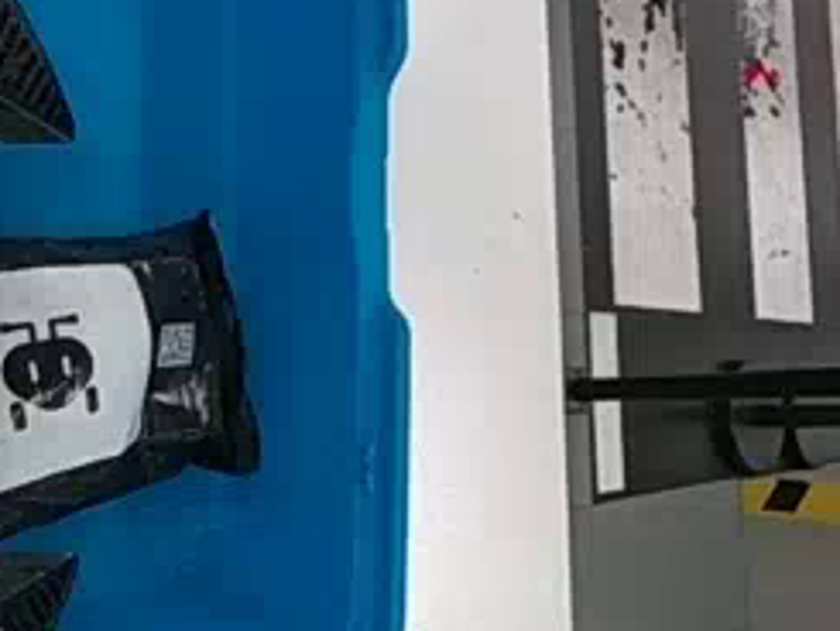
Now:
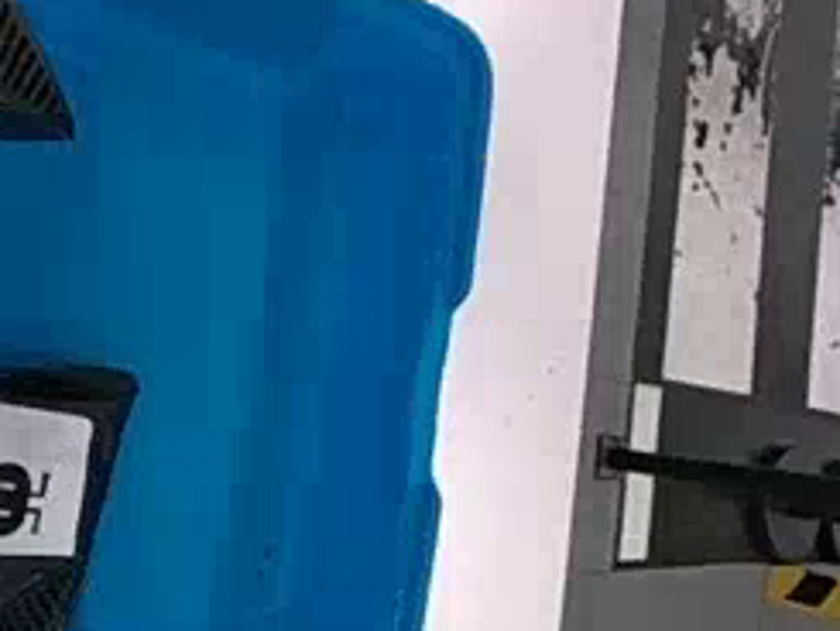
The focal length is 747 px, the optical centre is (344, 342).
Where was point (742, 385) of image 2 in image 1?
[691, 303]
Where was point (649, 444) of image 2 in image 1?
[611, 371]
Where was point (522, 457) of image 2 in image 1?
[498, 319]
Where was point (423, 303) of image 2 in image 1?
[349, 81]
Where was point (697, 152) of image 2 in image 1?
[617, 73]
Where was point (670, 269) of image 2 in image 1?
[607, 193]
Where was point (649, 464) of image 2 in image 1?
[614, 390]
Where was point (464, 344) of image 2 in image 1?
[410, 182]
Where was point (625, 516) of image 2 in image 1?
[598, 448]
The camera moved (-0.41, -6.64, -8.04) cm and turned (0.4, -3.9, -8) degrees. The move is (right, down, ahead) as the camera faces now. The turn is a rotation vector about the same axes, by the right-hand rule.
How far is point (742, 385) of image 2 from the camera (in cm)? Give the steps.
Same point in image 1: (691, 303)
Lens distortion: small
Without the rotation = (691, 303) rotated by (-0.4, 3.9, 8) degrees = (757, 361)
Shift in y = 361 - 385 = -24 px
Pixels from centre = 361 - 342 = 19 px
Depth = (focal length * move down - pixels from centre * move ahead) / shift = (747 * (-6.64) - 19 * (-8.04)) / (-24) = (-4960.08 - (-152.76)) / (-24) = -4807.32 / (-24) = 200.3 cm
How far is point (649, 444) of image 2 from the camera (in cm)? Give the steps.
Same point in image 1: (611, 371)
Lens distortion: small
Without the rotation = (611, 371) rotated by (-0.4, 3.9, 8) degrees = (663, 419)
Shift in y = 419 - 444 = -25 px
Pixels from centre = 419 - 342 = 77 px
Depth = (focal length * move down - pixels from centre * move ahead) / shift = (747 * (-6.64) - 77 * (-8.04)) / (-25) = (-4960.08 - (-619.08)) / (-25) = -4341 / (-25) = 173.6 cm
